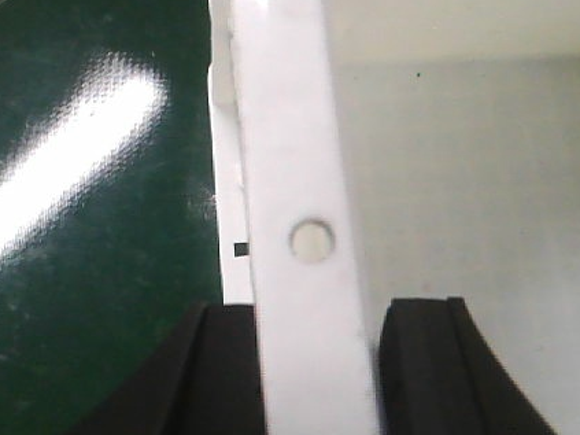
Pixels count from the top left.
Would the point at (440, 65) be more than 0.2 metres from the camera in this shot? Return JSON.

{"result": true}

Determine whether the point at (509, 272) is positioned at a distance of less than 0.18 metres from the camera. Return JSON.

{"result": false}

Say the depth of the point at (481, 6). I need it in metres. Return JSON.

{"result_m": 0.273}

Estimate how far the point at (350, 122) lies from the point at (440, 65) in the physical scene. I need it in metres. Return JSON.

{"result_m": 0.054}

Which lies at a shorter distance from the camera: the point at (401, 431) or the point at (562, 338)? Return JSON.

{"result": "point at (401, 431)"}

